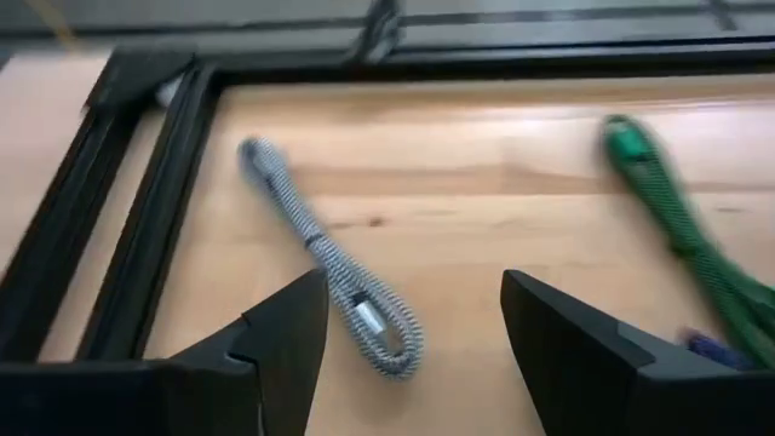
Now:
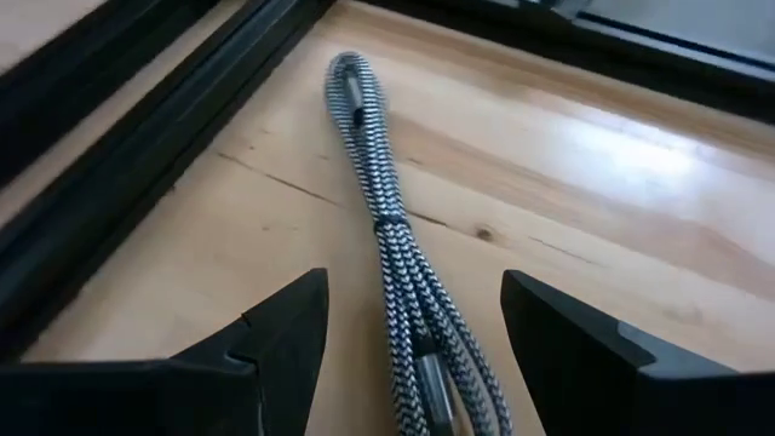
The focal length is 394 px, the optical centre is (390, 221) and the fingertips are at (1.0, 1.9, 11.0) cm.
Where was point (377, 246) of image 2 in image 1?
[312, 255]
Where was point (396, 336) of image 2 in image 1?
[339, 302]
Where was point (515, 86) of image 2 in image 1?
[373, 114]
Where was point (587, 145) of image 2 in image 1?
[432, 139]
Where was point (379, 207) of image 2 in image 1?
[304, 232]
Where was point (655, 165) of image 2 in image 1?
[479, 135]
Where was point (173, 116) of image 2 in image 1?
[150, 230]
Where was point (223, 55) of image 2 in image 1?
[161, 175]
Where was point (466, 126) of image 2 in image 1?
[346, 155]
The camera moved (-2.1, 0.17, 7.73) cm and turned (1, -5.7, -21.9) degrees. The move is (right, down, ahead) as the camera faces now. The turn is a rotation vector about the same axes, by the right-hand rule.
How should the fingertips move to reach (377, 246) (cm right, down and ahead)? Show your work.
Same point in image 1: (312, 255)
Lens distortion: small
Corrected for the turn = (312, 255) rotated by (-1, 5.7, 21.9) degrees = (343, 237)
Parallax in x = 343 - 377 = -34 px
Pixels from centre = 343 - 390 = -47 px
Depth = (focal length * move right - pixels from centre * move ahead) / parallax = (394 * (-2.1) - (-47) * 7.73) / (-34) = (-827.4 - (-363.31)) / (-34) = -464.09 / (-34) = 13.6 cm
Right of the camera = (x - centre x) * depth / focal length = (377 - 390) * 13.6 / 394 = -0.4 cm
Down from the camera = (y - centre y) * depth / focal length = (246 - 221) * 13.6 / 394 = 0.9 cm
Offset = (right, down, depth) - fingertips = (-0.4, 0.9, 13.6) - (1.0, 1.9, 11.0) = (-1.4, -1.0, 2.6) cm
Would the fingertips close on that exact spot? no
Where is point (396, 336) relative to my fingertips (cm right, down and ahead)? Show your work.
Same point in image 1: (339, 302)
Lens distortion: small
Corrected for the turn = (339, 302) rotated by (-1, 5.7, 21.9) degrees = (350, 291)
Parallax in x = 350 - 396 = -46 px
Pixels from centre = 350 - 390 = -40 px
Depth = (focal length * move right - pixels from centre * move ahead) / parallax = (394 * (-2.1) - (-40) * 7.73) / (-46) = (-827.4 - (-309.2)) / (-46) = -518.2 / (-46) = 11.3 cm
Right of the camera = (x - centre x) * depth / focal length = (396 - 390) * 11.3 / 394 = 0.2 cm
Down from the camera = (y - centre y) * depth / focal length = (336 - 221) * 11.3 / 394 = 3.3 cm
Offset = (right, down, depth) - fingertips = (0.2, 3.3, 11.3) - (1.0, 1.9, 11.0) = (-0.8, 1.4, 0.3) cm
Would the fingertips close on that exact spot? maybe
